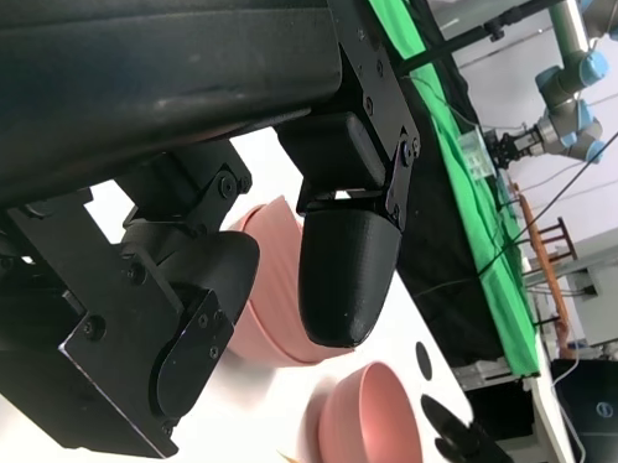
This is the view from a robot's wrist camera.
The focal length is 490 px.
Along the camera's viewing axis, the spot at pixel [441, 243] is 43 in out.
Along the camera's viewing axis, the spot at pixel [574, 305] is 63 in out.
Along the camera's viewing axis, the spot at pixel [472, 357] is 48 in out.
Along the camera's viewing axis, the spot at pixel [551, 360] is 65 in out.
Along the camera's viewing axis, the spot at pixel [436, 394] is 28 in out.
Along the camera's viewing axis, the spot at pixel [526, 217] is 52 in out.
